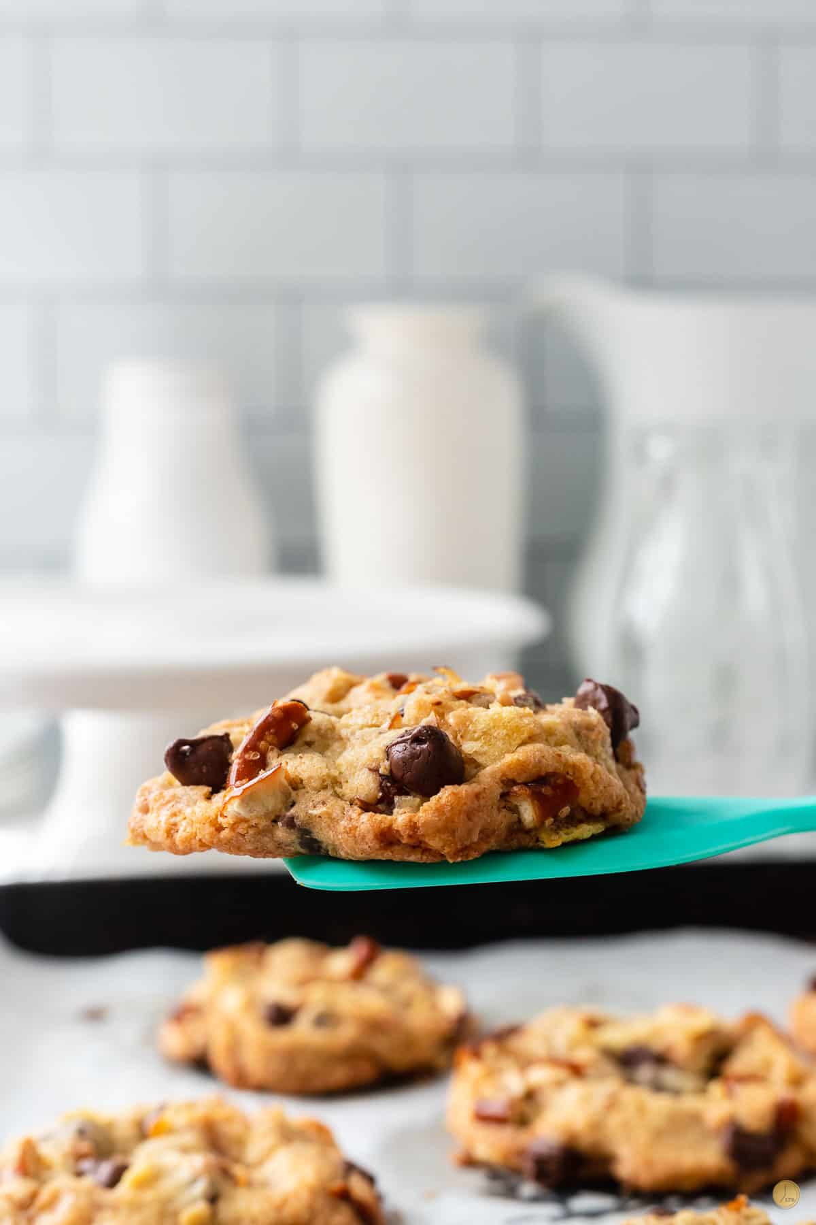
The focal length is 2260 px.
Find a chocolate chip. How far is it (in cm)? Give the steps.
Pixel: (425, 759)
Edge pixels: (387, 748), (464, 773)
Apparent size = √((464 − 387)² + (773 − 748)²) = 81 px
True size ≈ 1.2 cm
Distance = focal length × true size ÷ apparent size = 2260 × 1.2 ÷ 81 = 33.5 cm
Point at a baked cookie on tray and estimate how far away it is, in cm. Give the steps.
Pixel: (398, 771)
Edge pixels: (137, 796), (633, 753)
Apparent size = √((633 − 137)² + (796 − 753)²) = 498 px
True size ≈ 7.6 cm
Distance = focal length × true size ÷ apparent size = 2260 × 7.6 ÷ 498 = 34.5 cm
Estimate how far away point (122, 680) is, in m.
0.440
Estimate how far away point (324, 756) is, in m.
0.353
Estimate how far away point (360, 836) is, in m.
0.339
